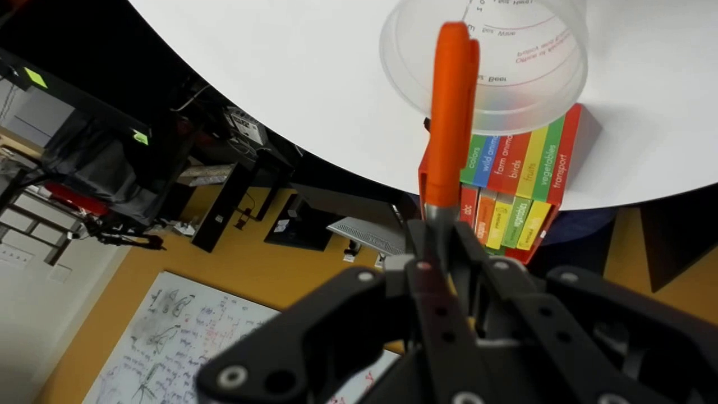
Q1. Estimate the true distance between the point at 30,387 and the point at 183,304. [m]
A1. ~1.511 meters.

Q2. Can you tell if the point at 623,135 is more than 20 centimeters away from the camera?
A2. Yep.

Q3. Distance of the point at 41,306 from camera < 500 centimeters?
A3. Yep.

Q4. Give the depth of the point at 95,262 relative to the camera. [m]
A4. ~3.454 meters.

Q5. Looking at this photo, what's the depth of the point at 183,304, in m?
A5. ~2.937 meters.

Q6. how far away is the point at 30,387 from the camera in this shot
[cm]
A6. ~321.2 centimeters.

